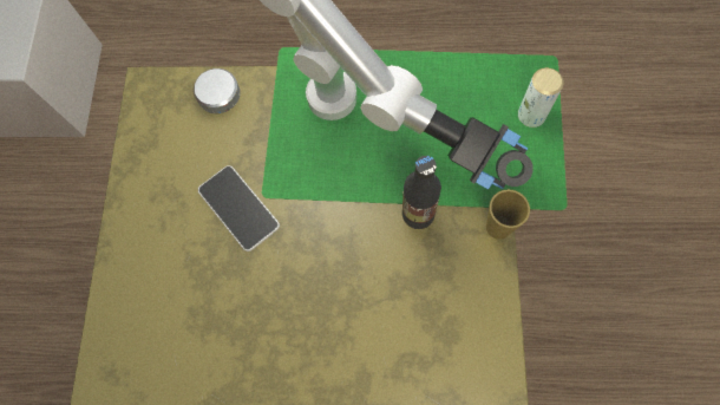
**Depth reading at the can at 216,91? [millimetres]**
1168 mm

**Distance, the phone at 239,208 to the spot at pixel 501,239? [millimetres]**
476 mm

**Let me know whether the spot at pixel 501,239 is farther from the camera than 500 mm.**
yes

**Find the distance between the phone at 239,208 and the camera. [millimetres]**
1118 mm

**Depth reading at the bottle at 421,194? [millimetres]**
947 mm

